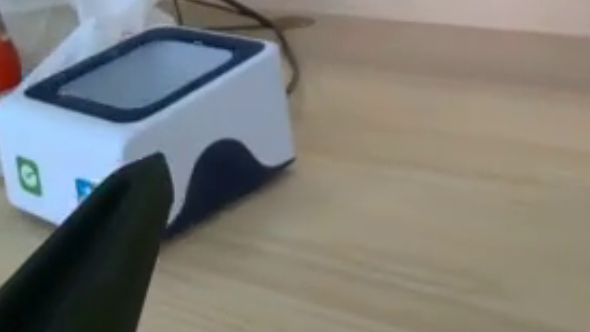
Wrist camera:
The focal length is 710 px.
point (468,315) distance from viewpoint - 264 millimeters
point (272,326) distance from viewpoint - 273 millimeters
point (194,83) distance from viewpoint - 333 millimeters
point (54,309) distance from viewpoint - 90 millimeters
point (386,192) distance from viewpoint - 355 millimeters
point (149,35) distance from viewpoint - 399 millimeters
